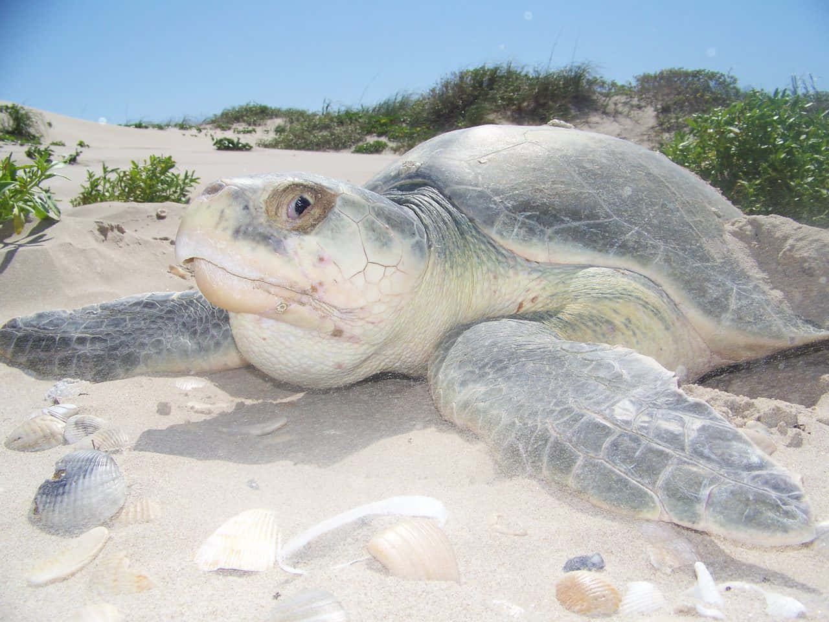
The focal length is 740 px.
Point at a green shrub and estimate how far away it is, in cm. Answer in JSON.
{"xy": [138, 183], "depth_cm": 249.3}
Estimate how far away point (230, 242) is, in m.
0.937
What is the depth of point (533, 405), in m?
0.889
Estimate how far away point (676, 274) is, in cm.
124.5
